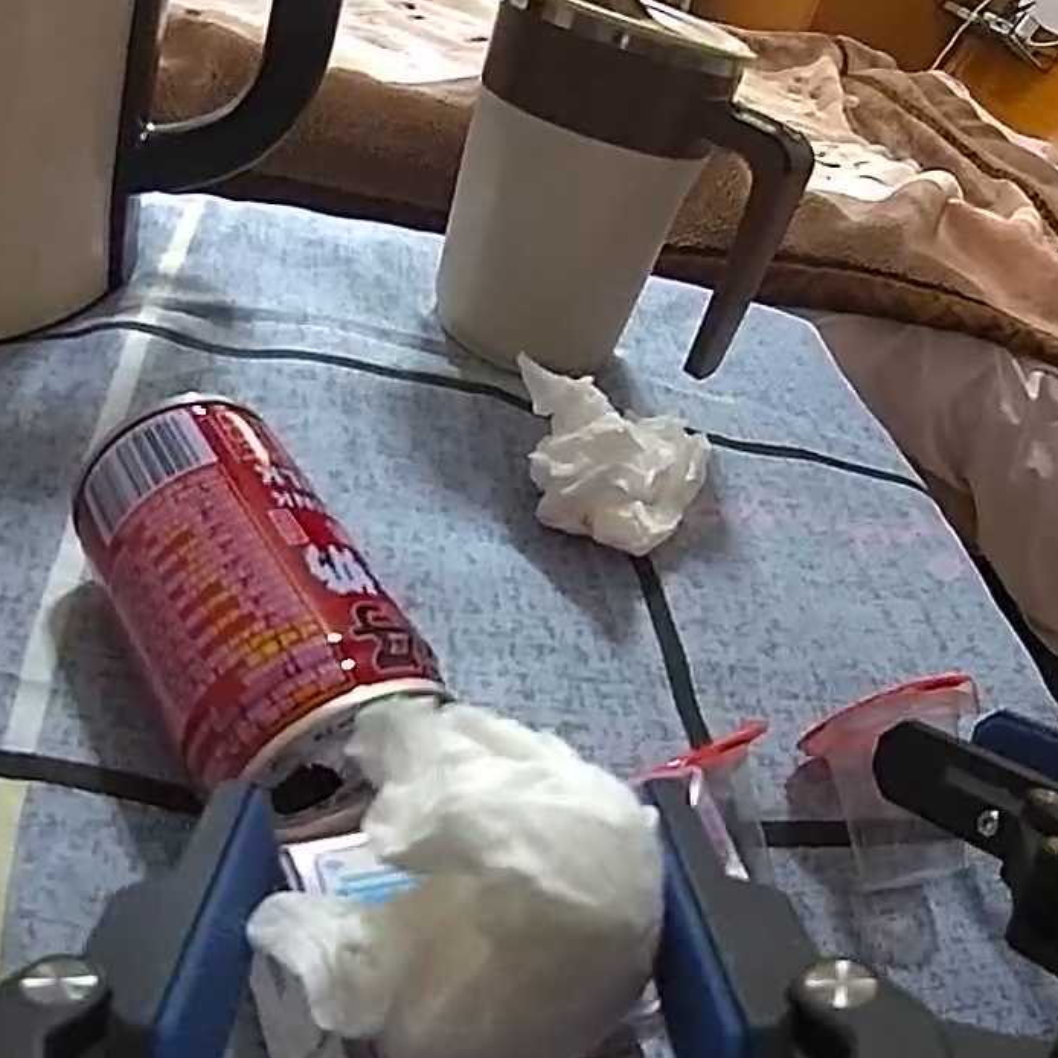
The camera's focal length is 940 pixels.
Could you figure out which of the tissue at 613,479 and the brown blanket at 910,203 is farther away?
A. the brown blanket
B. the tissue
A.
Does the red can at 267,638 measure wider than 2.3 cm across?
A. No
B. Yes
B.
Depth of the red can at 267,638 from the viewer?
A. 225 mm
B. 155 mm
B.
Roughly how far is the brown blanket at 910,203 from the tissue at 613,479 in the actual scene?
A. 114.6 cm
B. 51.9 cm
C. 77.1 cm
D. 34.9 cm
C.
